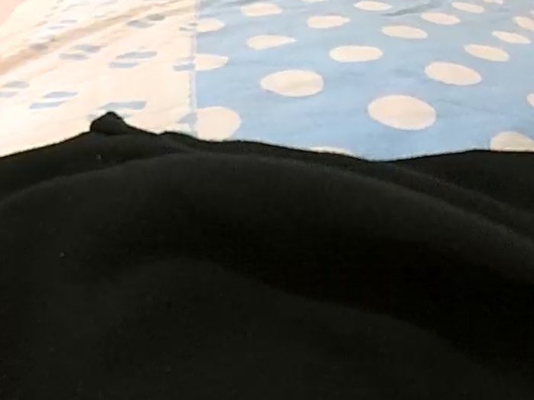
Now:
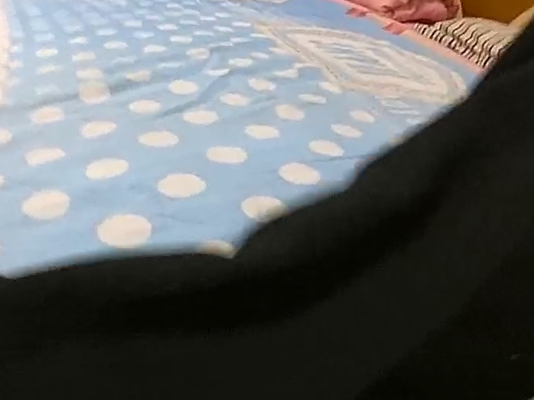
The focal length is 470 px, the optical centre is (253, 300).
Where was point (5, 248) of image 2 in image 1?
[248, 121]
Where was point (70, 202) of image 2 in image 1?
[323, 81]
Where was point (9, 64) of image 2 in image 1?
out of view
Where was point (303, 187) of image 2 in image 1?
out of view
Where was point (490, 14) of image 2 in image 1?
out of view
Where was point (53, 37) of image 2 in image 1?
out of view
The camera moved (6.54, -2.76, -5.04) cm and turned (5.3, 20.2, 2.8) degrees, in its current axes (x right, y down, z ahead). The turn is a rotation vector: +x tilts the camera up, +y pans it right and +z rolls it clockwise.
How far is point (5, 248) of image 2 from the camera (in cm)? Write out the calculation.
In image 1: (248, 121)
Lens distortion: too large to triangulate
Depth ≈ 23.3 cm
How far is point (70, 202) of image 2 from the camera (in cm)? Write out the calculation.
In image 1: (323, 81)
Lens distortion: too large to triangulate
Depth ≈ 26.9 cm
